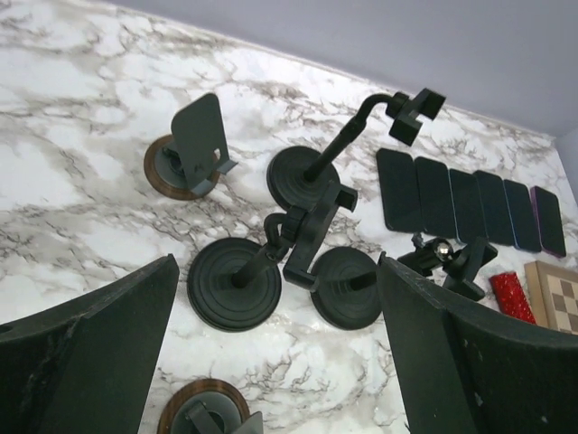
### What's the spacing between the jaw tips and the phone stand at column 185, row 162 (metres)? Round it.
Approx. 0.26 m.

